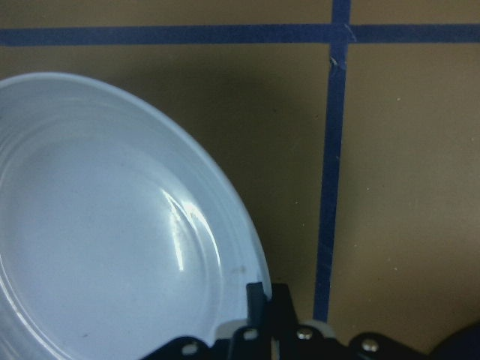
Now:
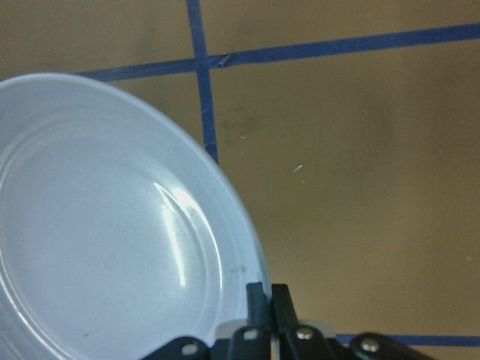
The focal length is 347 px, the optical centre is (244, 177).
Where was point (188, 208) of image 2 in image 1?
moved
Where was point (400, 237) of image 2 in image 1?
hidden
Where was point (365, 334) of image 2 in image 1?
on the gripper
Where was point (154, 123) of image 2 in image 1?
moved
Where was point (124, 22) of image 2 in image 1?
out of view
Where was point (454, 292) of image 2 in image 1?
hidden
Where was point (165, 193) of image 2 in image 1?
moved
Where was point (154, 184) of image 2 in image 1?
moved
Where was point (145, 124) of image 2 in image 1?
moved
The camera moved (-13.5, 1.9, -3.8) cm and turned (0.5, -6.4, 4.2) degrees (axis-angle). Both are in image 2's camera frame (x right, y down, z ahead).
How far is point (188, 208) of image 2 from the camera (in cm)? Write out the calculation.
In image 1: it moved, so can't triangulate
Estimated depth: about 15.7 cm
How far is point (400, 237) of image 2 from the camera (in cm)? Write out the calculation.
In image 1: hidden, so can't triangulate
Estimated depth: about 27.4 cm
